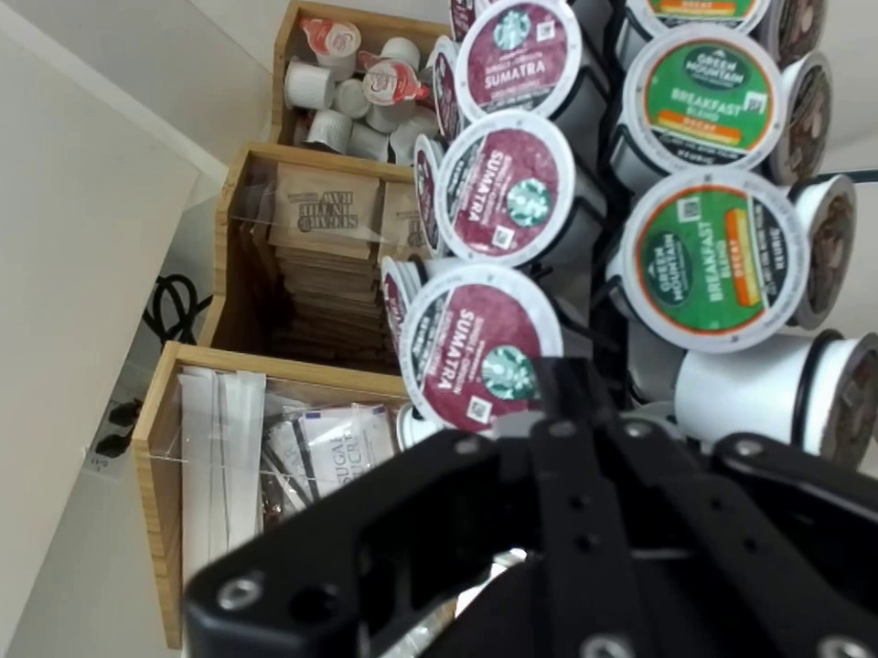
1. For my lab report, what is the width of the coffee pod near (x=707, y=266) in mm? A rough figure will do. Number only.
47
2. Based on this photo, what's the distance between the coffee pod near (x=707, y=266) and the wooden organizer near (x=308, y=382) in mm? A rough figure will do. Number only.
224
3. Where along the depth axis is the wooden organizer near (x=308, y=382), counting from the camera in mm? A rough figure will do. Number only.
344
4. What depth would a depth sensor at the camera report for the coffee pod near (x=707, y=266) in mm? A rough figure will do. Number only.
171
